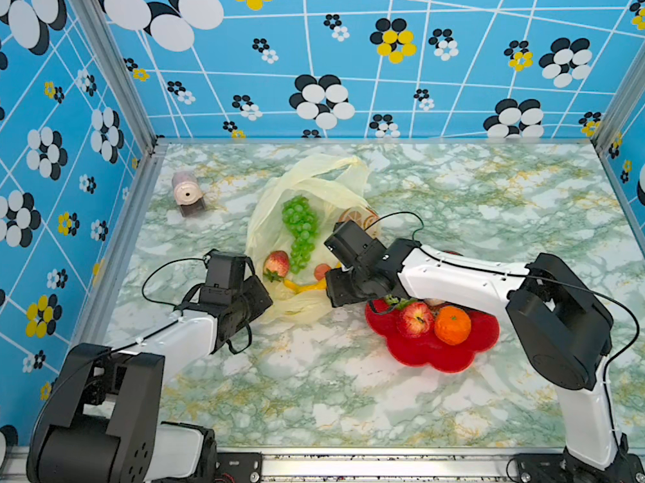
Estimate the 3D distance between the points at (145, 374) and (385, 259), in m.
0.35
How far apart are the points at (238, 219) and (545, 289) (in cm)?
70.3
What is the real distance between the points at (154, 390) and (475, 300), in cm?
37.3
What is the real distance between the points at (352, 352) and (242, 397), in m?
0.21
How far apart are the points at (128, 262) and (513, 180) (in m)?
0.90
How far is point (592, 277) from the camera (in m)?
0.98
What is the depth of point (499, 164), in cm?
118.1
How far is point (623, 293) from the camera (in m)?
0.96
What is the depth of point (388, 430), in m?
0.80
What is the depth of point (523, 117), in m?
1.21
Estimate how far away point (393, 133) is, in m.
1.26
